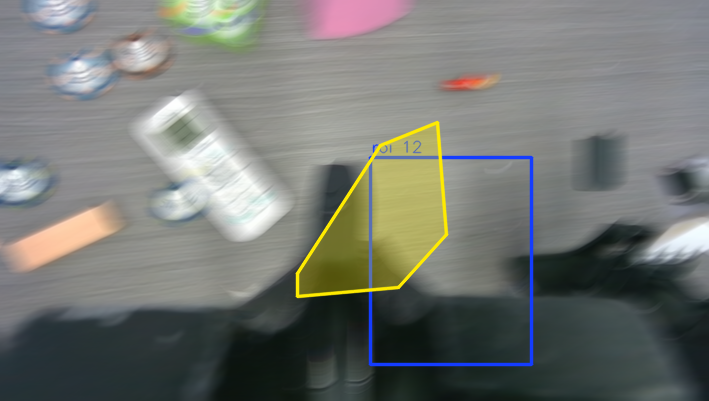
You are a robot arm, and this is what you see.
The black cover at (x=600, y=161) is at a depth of 389 mm.
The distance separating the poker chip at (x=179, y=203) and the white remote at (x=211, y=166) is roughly 48 mm.
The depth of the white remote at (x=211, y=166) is 300 mm.
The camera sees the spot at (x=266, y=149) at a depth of 330 mm.
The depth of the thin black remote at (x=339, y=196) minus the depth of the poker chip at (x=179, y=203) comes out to -220 mm.
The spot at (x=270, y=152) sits 331 mm from the camera.
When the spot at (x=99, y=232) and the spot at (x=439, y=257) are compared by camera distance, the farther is the spot at (x=439, y=257).
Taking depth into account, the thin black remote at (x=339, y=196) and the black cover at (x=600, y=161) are 403 mm apart.
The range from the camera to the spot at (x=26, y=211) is 296 mm.
